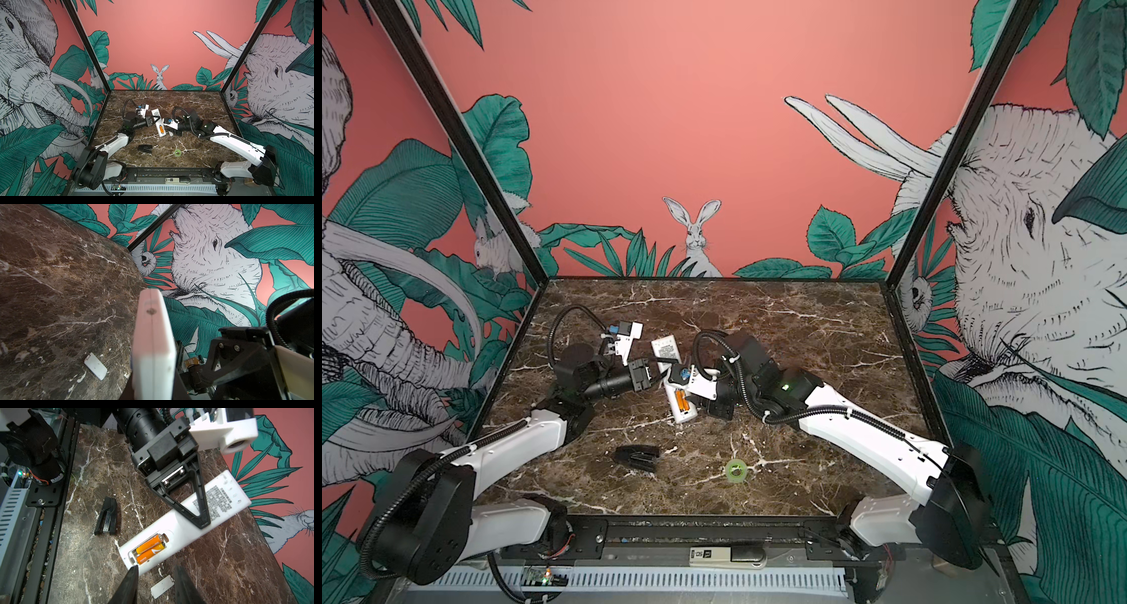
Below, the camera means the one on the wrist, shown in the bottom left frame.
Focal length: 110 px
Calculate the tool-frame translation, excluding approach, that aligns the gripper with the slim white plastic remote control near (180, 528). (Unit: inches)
1.3 inches right, 0.1 inches up
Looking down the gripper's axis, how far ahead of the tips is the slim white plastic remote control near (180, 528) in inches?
around 2.2 inches
